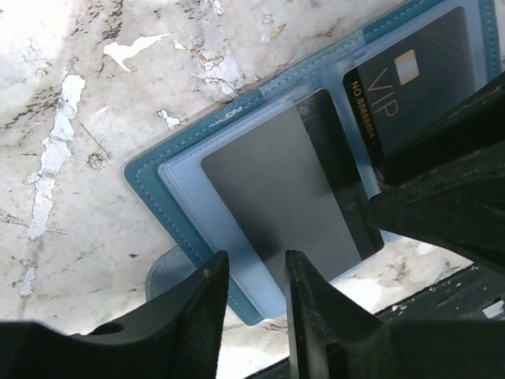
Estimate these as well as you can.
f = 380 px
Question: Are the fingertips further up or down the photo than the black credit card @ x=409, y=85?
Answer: down

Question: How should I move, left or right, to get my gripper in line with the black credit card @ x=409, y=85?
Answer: right

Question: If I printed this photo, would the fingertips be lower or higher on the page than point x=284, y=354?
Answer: higher

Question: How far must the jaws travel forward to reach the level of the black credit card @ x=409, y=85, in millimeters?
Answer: 50

